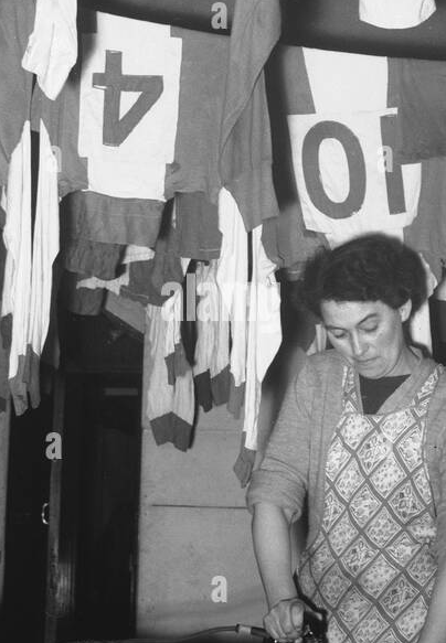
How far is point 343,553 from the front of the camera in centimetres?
368

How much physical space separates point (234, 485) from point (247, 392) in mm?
1929

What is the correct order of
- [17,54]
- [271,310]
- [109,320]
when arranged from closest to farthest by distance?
[17,54], [271,310], [109,320]

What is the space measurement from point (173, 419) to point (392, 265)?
4194 mm

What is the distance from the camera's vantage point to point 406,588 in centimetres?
360

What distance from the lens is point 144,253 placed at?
23.8 feet

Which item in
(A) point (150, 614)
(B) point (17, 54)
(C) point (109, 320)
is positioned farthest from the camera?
(C) point (109, 320)

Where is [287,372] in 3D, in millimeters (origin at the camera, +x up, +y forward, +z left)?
(-309, 8183, -392)

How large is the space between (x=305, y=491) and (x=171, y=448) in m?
4.36

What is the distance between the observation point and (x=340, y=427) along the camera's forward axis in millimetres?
3809

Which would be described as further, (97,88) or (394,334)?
(97,88)

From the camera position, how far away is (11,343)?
5.92 metres

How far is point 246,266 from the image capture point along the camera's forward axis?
6.35m

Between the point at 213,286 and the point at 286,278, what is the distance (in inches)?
15.7

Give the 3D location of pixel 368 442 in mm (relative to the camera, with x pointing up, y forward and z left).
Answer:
(-337, 3728, -402)

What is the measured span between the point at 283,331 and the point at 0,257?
1789mm

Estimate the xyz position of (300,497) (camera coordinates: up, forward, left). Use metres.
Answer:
(-0.52, 3.93, -0.23)

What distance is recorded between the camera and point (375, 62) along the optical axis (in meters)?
5.63

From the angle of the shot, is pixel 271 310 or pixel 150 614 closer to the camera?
pixel 271 310

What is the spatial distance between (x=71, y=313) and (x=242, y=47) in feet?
13.8

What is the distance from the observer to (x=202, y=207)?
6.26 m

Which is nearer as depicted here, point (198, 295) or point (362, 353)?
point (362, 353)

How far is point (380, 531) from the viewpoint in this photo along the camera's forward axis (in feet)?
11.9
